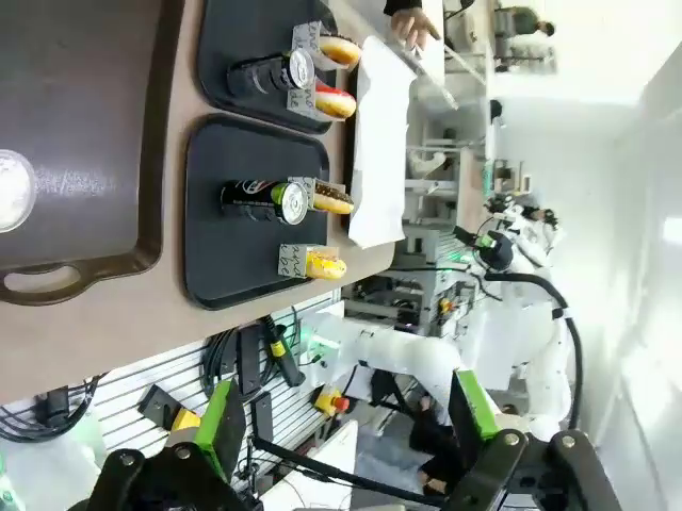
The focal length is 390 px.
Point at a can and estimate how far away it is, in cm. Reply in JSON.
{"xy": [269, 201], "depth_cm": 44.5}
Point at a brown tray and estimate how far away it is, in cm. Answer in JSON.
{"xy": [86, 77], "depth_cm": 29.9}
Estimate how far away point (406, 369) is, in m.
0.94
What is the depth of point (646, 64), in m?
2.93
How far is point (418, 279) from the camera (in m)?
2.68
